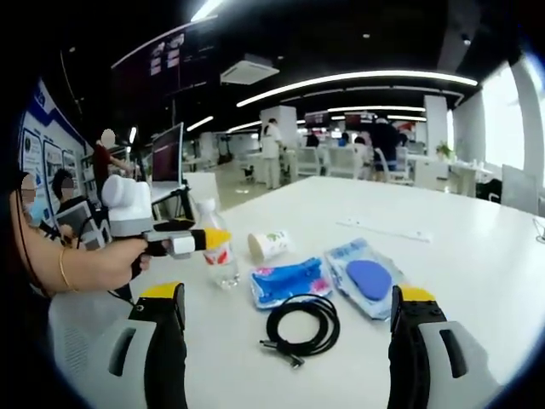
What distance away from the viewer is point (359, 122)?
2.876m

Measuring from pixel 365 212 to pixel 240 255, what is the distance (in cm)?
43.6

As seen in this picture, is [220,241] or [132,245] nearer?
[132,245]

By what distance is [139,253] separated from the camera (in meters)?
0.166

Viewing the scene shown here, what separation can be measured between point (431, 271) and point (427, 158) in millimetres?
3046

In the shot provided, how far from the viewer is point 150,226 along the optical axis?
18.1cm

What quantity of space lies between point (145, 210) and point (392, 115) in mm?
6462

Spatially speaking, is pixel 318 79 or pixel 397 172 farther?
pixel 318 79

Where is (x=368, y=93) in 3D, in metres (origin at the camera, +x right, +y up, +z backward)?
(2.636, 3.566, -4.354)

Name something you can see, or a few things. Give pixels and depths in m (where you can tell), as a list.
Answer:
- coiled black cable (302,328)
- flat white strip (383,227): 0.471 m
- bottle (221,260): 0.290 m
- blue packet (289,281): 0.298 m

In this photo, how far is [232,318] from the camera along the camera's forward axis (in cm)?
24.8

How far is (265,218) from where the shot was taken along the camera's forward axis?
0.626 metres

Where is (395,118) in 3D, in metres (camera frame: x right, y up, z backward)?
(3.617, 2.898, -4.495)

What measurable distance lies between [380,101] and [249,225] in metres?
6.170

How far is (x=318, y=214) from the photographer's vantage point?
614 millimetres

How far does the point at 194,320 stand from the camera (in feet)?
0.774

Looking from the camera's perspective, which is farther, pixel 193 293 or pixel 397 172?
pixel 397 172

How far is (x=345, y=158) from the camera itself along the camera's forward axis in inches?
102.70
